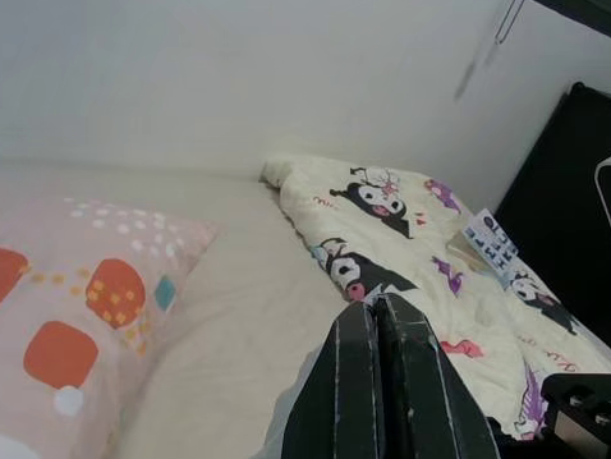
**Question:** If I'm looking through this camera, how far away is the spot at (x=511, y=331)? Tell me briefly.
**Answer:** I'd say 888 millimetres.

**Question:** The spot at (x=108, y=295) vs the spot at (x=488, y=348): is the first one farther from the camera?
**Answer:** No.

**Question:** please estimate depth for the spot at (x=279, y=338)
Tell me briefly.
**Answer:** The camera is 731 millimetres from the spot at (x=279, y=338).

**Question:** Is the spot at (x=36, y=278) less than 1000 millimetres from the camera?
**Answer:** Yes.

